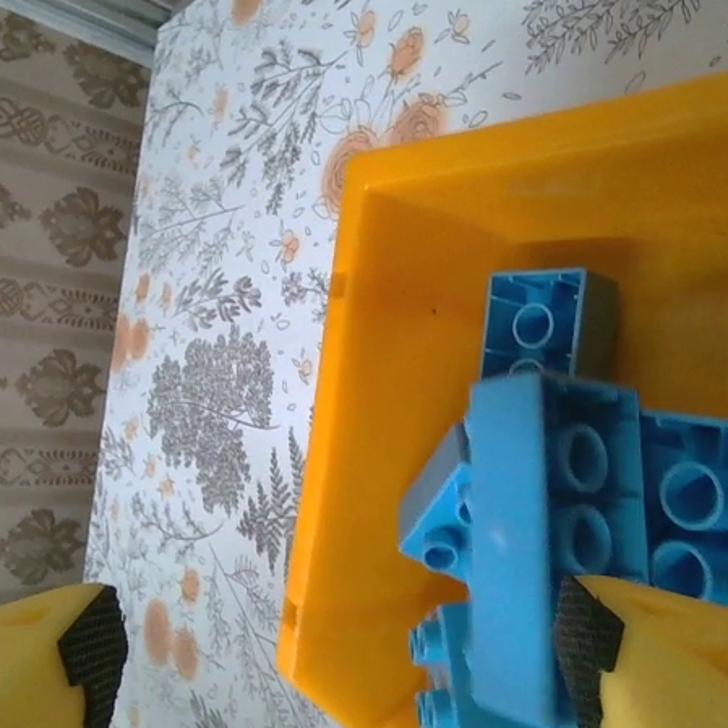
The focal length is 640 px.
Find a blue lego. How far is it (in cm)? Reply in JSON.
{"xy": [552, 320], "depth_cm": 17.1}
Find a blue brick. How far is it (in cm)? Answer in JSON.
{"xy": [556, 498], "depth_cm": 12.4}
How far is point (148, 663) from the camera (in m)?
0.408
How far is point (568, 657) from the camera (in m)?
0.091
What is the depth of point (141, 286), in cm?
47.6
